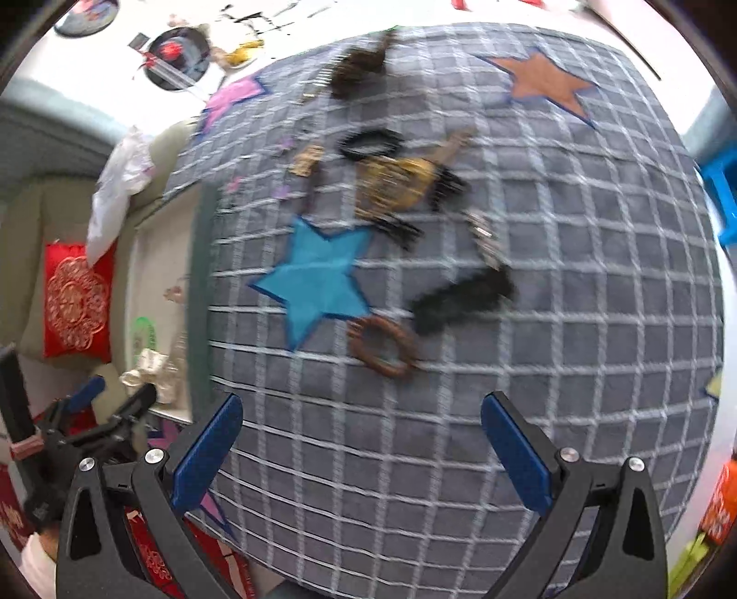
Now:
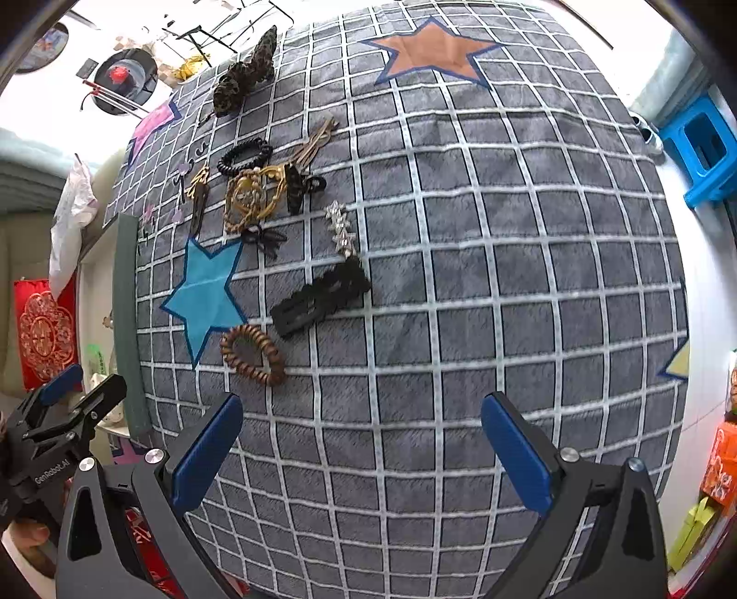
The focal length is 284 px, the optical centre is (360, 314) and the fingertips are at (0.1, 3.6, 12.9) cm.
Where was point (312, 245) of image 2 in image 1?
[454, 246]
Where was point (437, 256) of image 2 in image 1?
[563, 275]
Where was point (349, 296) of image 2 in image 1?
[485, 299]
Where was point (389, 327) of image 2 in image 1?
[520, 331]
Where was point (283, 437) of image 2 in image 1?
[398, 432]
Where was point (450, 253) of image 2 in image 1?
[573, 273]
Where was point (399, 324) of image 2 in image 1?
[528, 329]
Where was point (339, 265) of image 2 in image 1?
[486, 269]
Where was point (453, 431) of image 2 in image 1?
[561, 428]
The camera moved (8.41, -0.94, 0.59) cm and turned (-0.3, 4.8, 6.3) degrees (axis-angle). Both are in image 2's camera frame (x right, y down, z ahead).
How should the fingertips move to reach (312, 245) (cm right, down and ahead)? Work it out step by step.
Same point in image 1: (454, 246)
Lens distortion: small
Corrected for the turn = (454, 246) rotated by (0.3, -4.8, -6.3) degrees = (421, 238)
Shift in x = 421 − 312 = 109 px
Pixels from centre = 421 − 360 = 61 px
Depth = (focal length × move right − pixels from centre × move ahead) / shift = (284 × 8.41 − 61 × 0.59) / 109 = (2388.44 − 35.99) / 109 = 2352.45 / 109 = 21.6 cm
Right of the camera ≈ -3.8 cm
Down from the camera ≈ -5.4 cm
Offset = (right, down, depth) − fingertips = (-3.8, -5.4, 21.6) − (0.1, 3.6, 12.9) = (-3.9, -9.0, 8.7) cm
Would the fingertips close on that exact spot? no
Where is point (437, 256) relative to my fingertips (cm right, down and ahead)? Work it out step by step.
Same point in image 1: (563, 275)
Lens distortion: too large to triangulate
Depth ≈ 18.1 cm
Right of the camera ≈ 5.1 cm
Down from the camera ≈ -3.8 cm
Offset = (right, down, depth) − fingertips = (5.1, -3.8, 18.1) − (0.1, 3.6, 12.9) = (5.0, -7.4, 5.2) cm
Would the fingertips close on that exact spot? no
